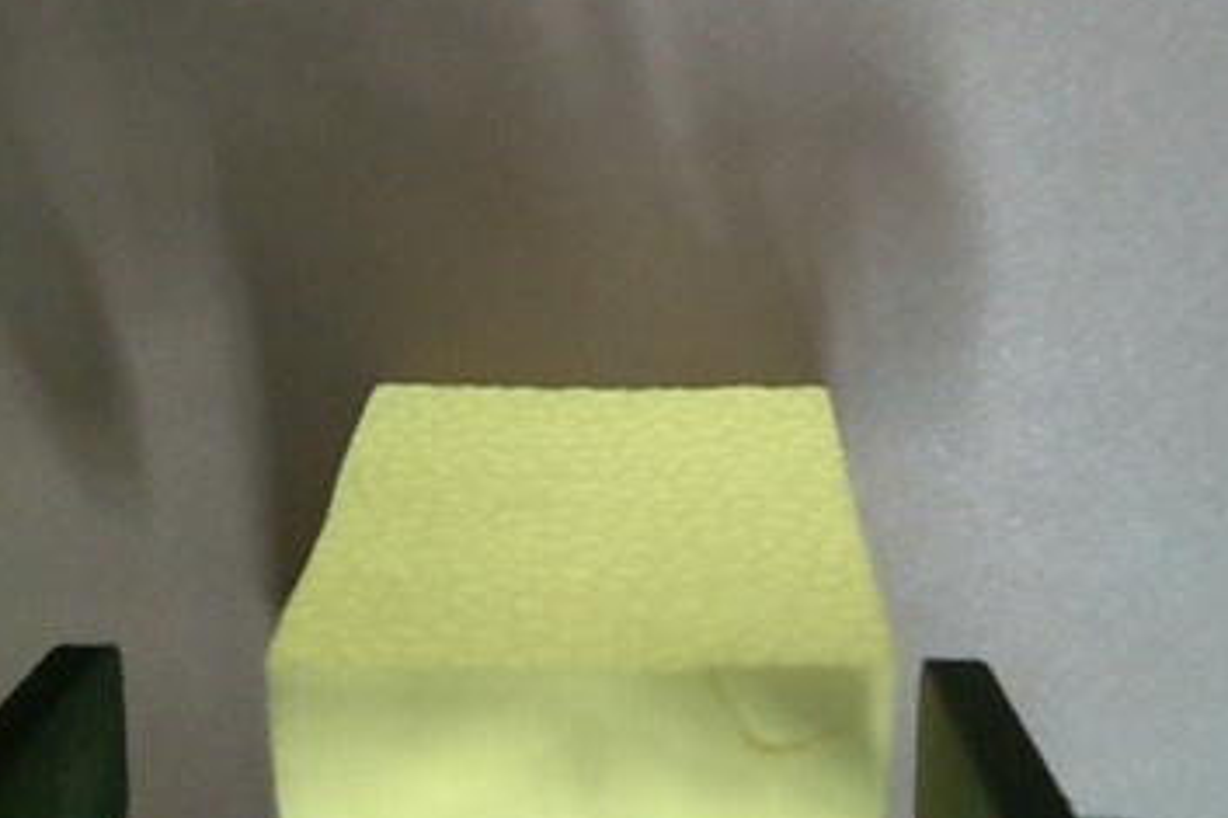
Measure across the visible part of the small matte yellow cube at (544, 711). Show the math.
Real size ≈ 5.6 cm
Edges: (273, 711), (888, 711)
Apparent size = 888 - 273 = 615 px
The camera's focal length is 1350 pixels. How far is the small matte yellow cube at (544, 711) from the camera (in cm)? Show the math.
Depth = focal length · real size / apparent size = 1350 · 5.6 / 615 = 12.3 cm
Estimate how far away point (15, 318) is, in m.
0.177
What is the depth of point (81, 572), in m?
0.188
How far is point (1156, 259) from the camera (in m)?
0.168
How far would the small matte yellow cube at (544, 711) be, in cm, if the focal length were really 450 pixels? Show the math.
Depth = focal length · real size / apparent size = 450 · 5.6 / 615 = 4.1 cm
